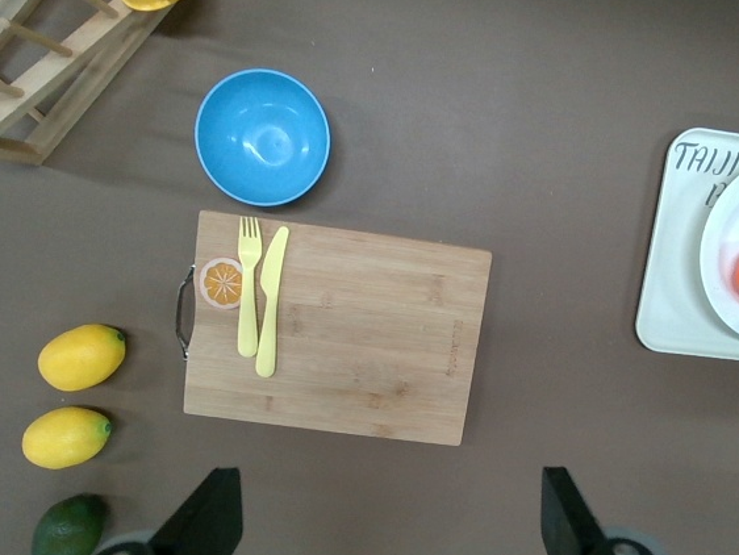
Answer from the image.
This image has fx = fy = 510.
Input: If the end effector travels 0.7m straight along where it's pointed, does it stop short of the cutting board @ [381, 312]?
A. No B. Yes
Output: A.
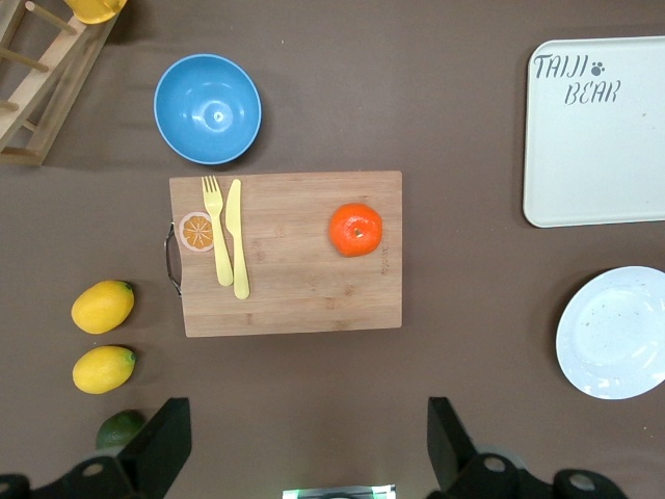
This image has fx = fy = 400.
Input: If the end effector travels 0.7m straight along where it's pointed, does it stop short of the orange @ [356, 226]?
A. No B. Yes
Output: A.
